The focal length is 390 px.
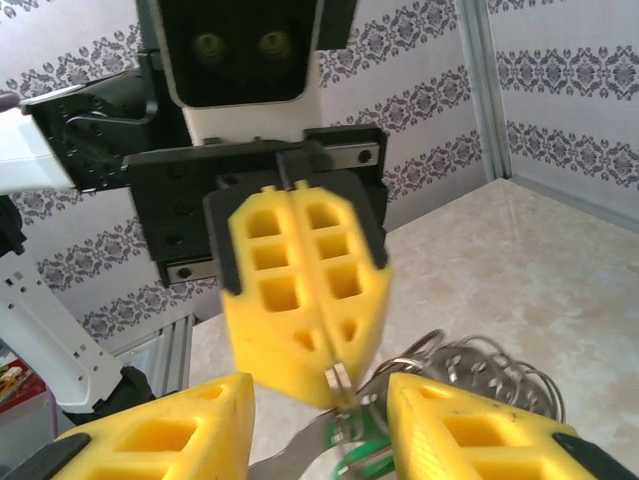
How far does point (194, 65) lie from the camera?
116 millimetres

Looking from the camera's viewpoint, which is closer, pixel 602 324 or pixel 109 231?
pixel 602 324

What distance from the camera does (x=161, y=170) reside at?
13.2 cm

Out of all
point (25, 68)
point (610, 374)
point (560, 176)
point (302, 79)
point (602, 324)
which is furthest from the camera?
point (560, 176)

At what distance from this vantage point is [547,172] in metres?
0.737

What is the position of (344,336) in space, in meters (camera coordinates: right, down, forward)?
(0.007, 0.025, 0.106)

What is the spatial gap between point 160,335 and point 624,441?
0.757m

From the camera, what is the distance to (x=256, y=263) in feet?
0.378

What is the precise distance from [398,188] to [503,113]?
253 mm

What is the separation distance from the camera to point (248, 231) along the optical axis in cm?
11.9

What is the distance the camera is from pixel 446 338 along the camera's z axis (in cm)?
52.8

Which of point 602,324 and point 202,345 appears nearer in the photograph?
point 602,324

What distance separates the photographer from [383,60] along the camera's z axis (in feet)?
2.349

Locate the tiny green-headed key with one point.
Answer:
(356, 455)

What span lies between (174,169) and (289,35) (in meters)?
0.057

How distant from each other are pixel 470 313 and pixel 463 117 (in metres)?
0.445

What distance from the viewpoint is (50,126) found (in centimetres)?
22.3

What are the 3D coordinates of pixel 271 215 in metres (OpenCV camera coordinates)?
(-0.015, -0.009, 0.123)
